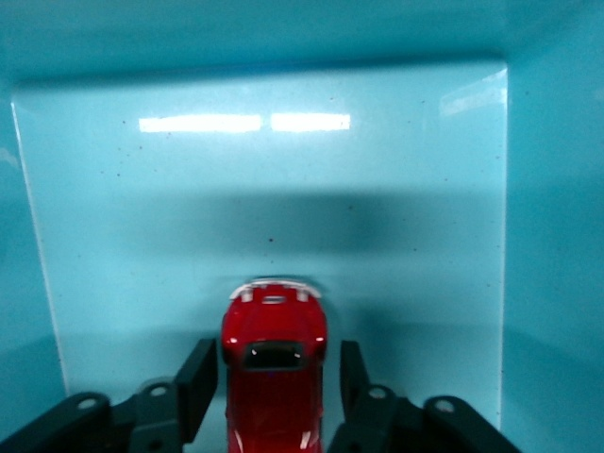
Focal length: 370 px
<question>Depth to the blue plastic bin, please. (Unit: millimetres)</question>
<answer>164 millimetres or so.</answer>
